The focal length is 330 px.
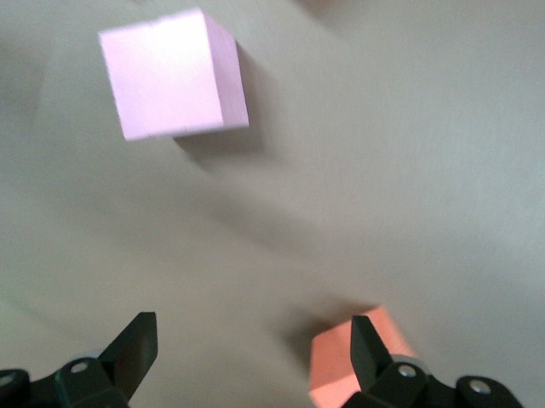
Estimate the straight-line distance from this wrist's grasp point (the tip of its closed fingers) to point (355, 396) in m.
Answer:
0.085

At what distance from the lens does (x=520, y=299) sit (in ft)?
0.780

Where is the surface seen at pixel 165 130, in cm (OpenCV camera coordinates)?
(-6.2, -4.4, 18.6)

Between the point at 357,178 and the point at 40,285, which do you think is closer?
the point at 357,178

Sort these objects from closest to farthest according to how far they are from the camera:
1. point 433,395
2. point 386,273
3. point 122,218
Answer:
point 433,395, point 386,273, point 122,218

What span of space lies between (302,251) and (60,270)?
219 millimetres

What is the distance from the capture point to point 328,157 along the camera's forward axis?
23.6cm

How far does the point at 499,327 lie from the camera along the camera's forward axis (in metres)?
0.245

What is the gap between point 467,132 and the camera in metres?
0.218

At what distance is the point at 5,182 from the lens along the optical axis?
0.926 ft

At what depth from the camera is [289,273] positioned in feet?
0.856

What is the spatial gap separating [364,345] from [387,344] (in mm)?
116

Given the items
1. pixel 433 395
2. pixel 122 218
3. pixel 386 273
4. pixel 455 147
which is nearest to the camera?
pixel 433 395

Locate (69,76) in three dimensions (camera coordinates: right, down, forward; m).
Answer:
(-0.158, -0.101, 0.251)

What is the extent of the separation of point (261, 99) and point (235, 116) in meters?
0.038

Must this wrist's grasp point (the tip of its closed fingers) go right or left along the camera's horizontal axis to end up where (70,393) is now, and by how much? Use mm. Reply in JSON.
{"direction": "left", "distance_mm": 46}

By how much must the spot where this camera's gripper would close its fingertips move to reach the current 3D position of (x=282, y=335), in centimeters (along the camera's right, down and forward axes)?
(1.6, 4.4, 11.0)

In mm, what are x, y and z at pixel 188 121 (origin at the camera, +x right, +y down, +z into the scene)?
(-48, -48, 182)

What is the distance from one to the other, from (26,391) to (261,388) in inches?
8.98

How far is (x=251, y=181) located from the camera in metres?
0.248

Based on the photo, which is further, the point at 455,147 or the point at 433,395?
the point at 455,147

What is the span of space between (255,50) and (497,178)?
0.186 meters

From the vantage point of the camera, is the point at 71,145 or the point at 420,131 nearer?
the point at 420,131

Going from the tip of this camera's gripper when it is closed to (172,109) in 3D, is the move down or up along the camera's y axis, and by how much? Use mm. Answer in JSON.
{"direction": "up", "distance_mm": 117}

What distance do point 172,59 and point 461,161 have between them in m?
0.194

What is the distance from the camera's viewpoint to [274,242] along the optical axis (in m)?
0.257

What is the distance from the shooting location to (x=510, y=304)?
9.44 inches
